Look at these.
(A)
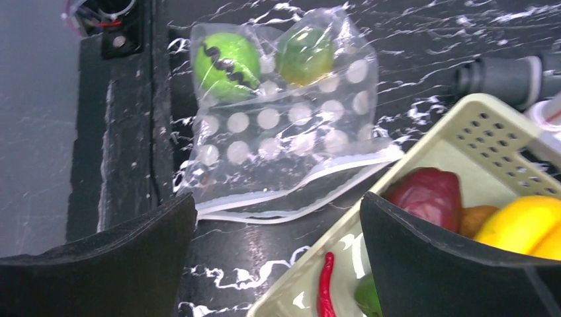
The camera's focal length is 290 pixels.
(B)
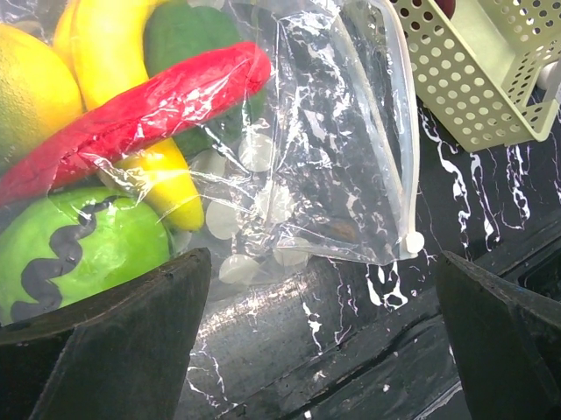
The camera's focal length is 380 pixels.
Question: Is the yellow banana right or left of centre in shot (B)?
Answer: left

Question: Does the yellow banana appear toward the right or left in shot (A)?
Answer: right

